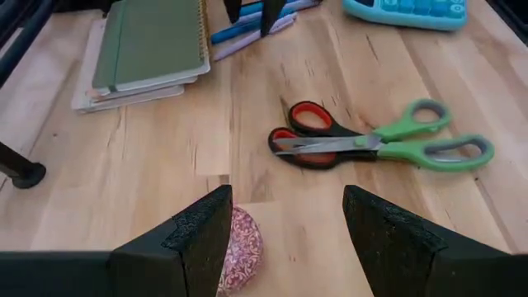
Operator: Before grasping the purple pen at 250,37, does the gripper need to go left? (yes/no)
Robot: Yes.
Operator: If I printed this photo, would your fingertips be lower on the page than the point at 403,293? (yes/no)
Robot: No.
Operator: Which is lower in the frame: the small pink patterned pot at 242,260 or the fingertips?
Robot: The small pink patterned pot at 242,260.
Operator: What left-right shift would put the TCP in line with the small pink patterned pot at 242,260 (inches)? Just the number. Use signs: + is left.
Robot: +1.0
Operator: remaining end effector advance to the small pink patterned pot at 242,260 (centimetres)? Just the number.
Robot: 4.5
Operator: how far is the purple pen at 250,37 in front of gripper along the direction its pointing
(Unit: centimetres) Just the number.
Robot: 28.8
